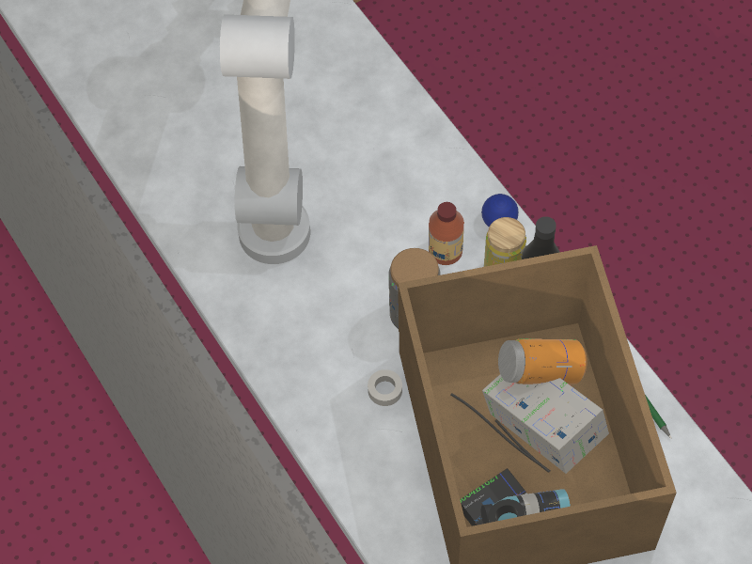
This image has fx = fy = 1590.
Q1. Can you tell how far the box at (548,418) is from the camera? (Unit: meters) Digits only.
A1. 2.28

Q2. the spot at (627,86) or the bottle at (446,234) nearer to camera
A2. bottle at (446,234)

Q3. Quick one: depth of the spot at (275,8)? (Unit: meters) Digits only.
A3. 2.32

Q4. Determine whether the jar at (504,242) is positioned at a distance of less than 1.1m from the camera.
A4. No

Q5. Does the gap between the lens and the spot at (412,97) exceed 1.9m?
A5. Yes

